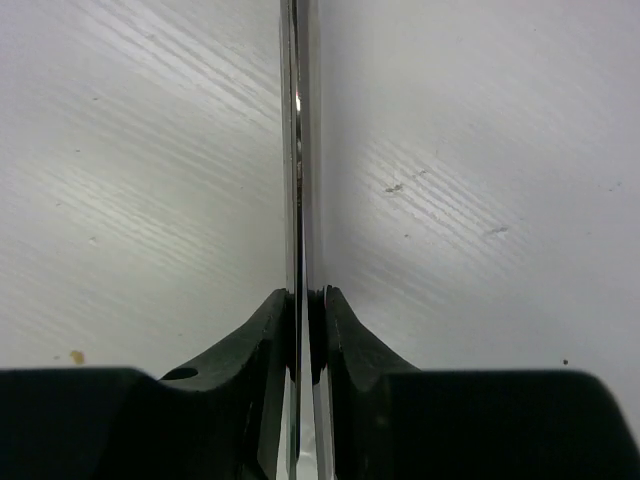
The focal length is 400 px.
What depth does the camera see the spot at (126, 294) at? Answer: Around 16.4 centimetres.
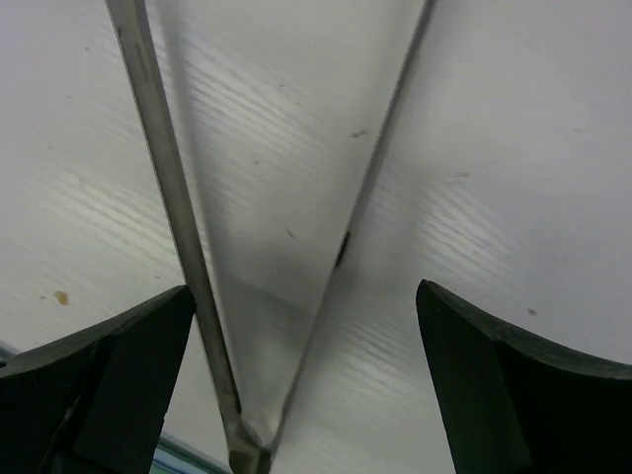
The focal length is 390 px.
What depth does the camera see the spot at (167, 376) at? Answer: Around 12.3 centimetres.
